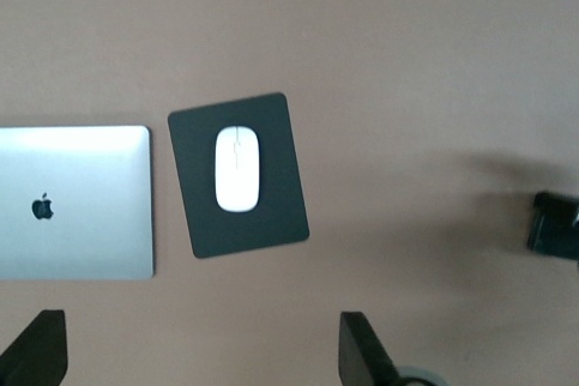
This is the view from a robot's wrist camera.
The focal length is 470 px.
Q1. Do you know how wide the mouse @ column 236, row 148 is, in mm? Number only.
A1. 58

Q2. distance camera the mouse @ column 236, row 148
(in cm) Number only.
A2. 60.7

